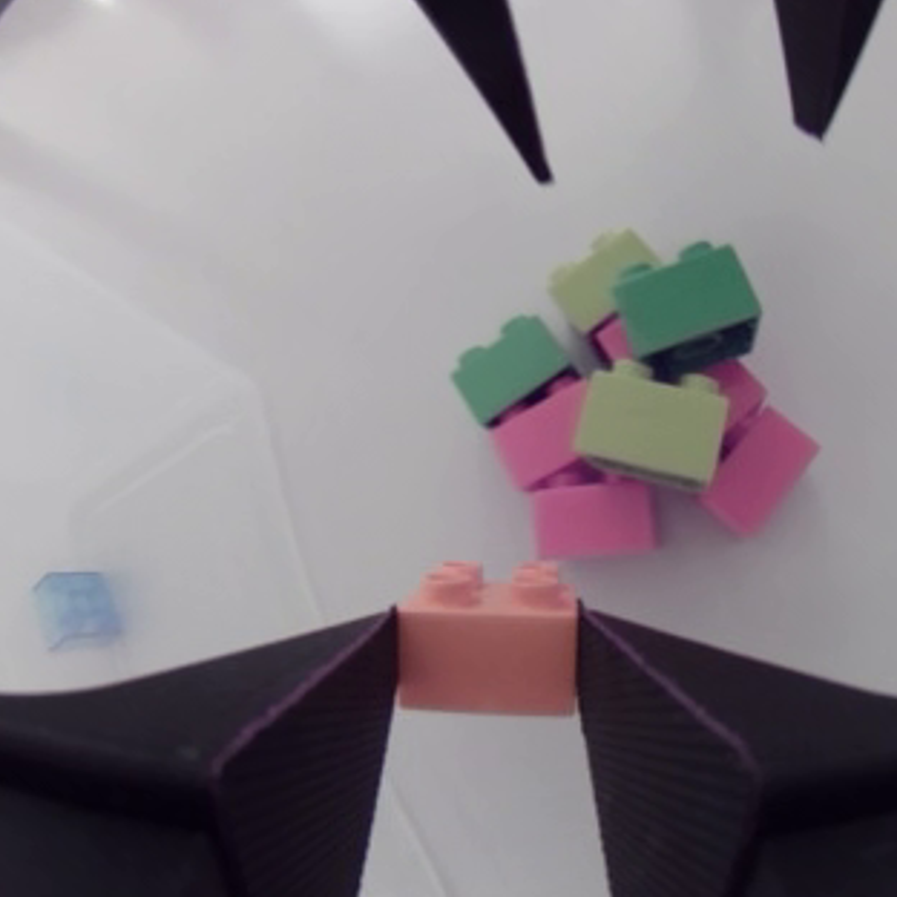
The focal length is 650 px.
Scanning the photo from the right edge inward, does the orange brick at (x=484, y=631) show up earlier than the lime-green studded plastic duplo brick at (x=648, y=429)? no
If this picture were rotated 90 degrees clockwise, which of the lime-green studded plastic duplo brick at (x=648, y=429) or the orange brick at (x=484, y=631) would be further left? the orange brick
If this photo were cropped to just its left half, would most of the lime-green studded plastic duplo brick at (x=648, y=429) survive the crop? no
Trimming the image upward from its lower edge, which of the lime-green studded plastic duplo brick at (x=648, y=429) or the orange brick at (x=484, y=631) is the first to be trimmed off? the orange brick
